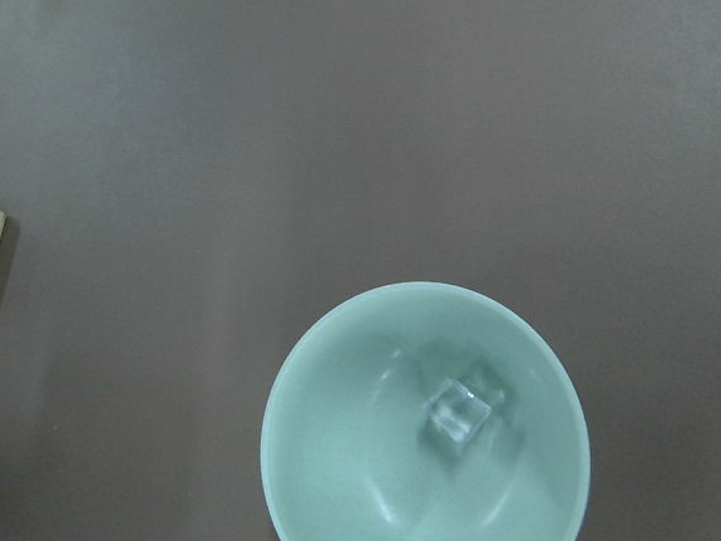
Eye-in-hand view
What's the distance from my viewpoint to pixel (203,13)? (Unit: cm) 40.2
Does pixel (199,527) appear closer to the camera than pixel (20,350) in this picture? yes
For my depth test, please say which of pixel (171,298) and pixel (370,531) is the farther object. pixel (171,298)
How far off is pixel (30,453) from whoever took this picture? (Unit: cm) 37.1
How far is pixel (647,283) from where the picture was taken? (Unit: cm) 26.6
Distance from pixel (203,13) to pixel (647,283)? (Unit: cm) 33.4
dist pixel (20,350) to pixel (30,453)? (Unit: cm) 6.9
